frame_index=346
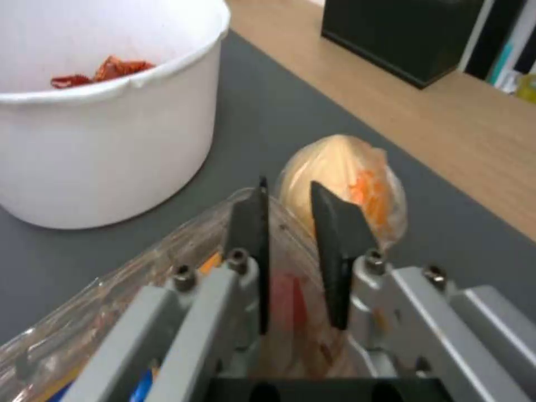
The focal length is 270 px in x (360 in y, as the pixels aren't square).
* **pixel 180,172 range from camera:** 227 millimeters
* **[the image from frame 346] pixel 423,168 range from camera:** 269 millimeters
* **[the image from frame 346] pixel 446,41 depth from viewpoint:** 386 millimeters
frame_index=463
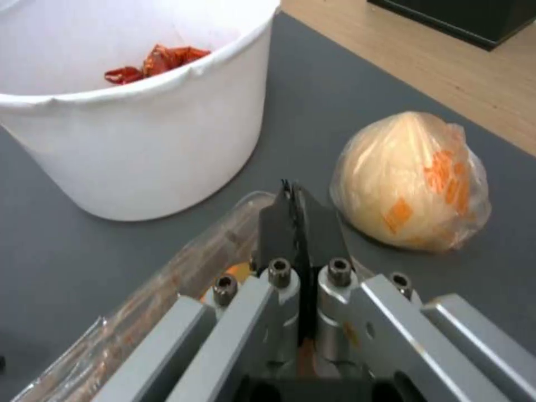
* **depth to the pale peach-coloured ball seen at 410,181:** 160 millimeters
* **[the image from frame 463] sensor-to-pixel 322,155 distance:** 239 millimeters
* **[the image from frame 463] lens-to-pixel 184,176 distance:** 197 millimeters
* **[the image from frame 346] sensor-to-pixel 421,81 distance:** 390 millimeters
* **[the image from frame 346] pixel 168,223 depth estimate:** 210 millimeters
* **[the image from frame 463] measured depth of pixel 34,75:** 233 millimeters
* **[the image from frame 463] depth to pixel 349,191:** 179 millimeters
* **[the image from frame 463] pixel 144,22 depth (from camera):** 300 millimeters
